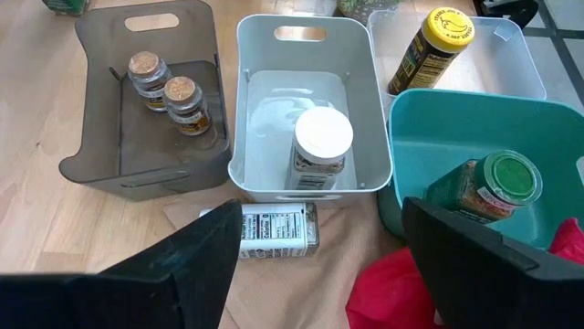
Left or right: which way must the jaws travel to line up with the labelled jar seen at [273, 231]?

left

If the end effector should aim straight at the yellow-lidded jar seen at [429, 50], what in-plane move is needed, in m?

0.129 metres right, then 0.059 metres up

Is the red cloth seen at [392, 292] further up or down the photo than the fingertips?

down

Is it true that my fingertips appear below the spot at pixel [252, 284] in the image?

no

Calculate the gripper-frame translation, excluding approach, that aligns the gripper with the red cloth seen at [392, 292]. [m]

0.079 metres right, then 0.140 metres down

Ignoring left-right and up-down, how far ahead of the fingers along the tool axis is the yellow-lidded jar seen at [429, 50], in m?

approximately 0.225 metres

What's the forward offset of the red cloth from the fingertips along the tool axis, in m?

approximately 0.107 metres

